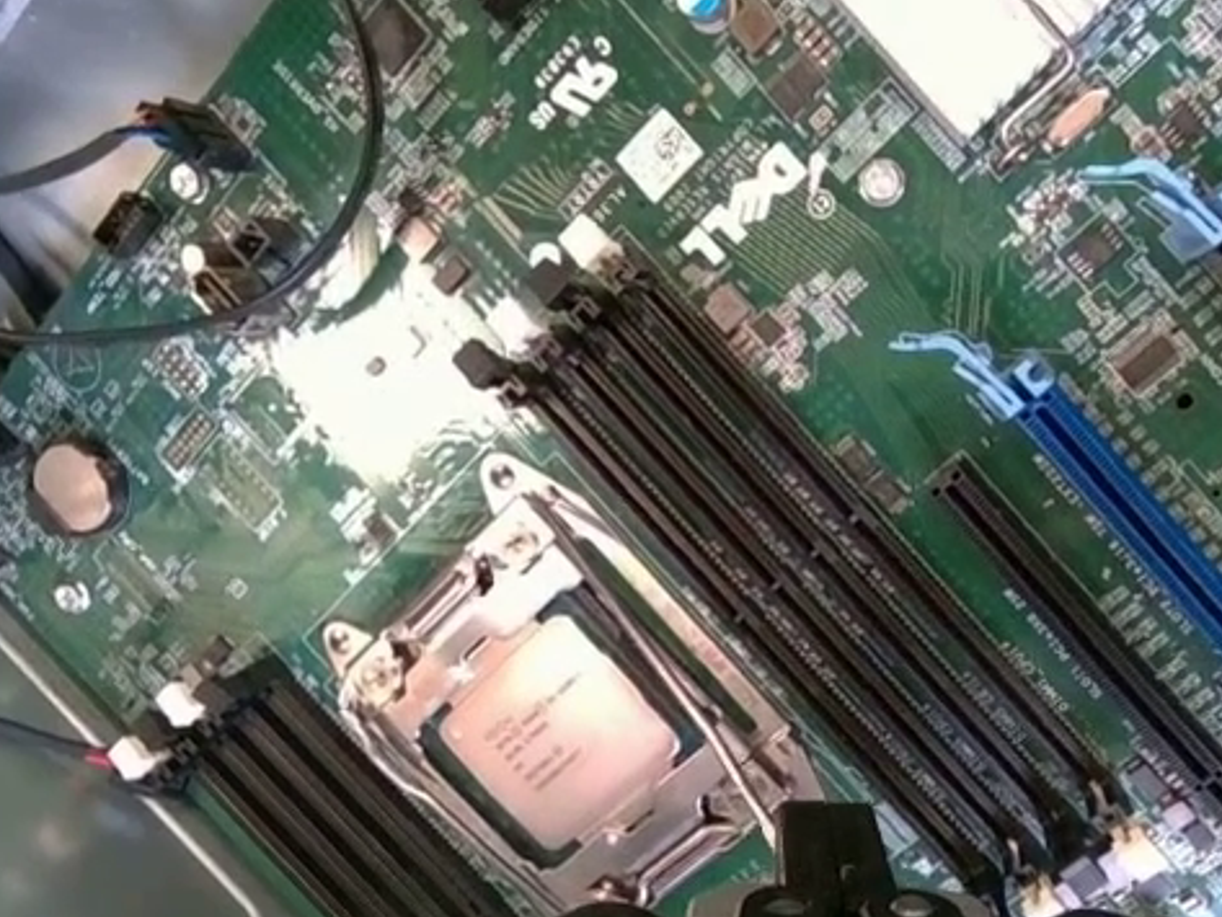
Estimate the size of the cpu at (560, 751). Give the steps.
Real size ≈ 4.3 cm
Edge pixels: (480, 664), (618, 815)
Size in the image = √((618 − 480)² + (815 − 664)²) = 205 px
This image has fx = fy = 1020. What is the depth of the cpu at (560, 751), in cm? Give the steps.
Distance = focal length × real size / size in the image = 1020 × 4.3 / 205 = 21.4 cm
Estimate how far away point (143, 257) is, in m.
0.215
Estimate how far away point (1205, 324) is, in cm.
17.8
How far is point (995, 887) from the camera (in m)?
0.202
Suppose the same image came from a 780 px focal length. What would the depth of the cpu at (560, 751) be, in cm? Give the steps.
Distance = focal length × real size / size in the image = 780 × 4.3 / 205 = 16.4 cm
